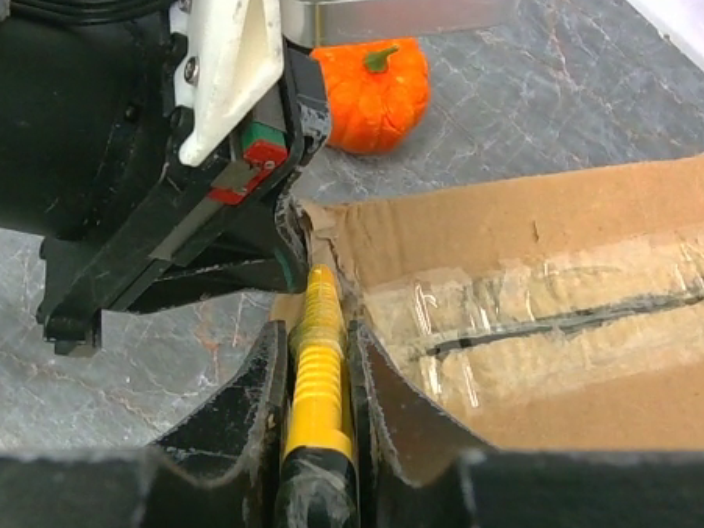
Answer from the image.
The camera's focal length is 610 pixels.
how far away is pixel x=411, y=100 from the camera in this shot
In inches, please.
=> 13.7 in
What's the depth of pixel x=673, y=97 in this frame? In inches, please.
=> 17.7 in
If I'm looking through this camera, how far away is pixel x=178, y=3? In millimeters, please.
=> 126 mm
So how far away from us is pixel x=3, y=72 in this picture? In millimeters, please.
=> 113 mm
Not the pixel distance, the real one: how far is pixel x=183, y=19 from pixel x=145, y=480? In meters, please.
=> 0.113 m
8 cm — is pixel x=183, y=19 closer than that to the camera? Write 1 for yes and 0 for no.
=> 0
